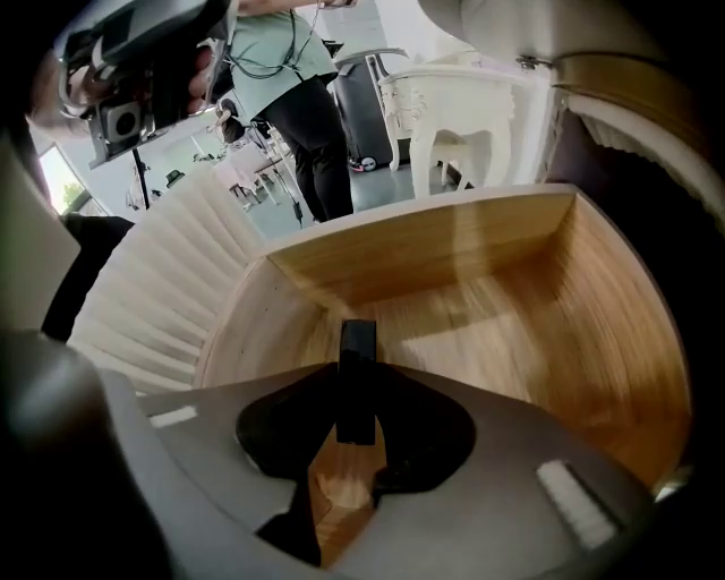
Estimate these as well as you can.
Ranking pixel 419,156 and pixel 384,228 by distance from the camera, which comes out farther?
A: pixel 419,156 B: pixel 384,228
A: pixel 419,156
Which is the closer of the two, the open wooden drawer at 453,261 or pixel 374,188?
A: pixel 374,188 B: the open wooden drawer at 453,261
B: the open wooden drawer at 453,261
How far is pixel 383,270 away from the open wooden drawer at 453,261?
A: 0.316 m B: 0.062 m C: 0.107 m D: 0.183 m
B: 0.062 m
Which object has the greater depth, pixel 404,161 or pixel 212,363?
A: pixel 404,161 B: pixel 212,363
A: pixel 404,161
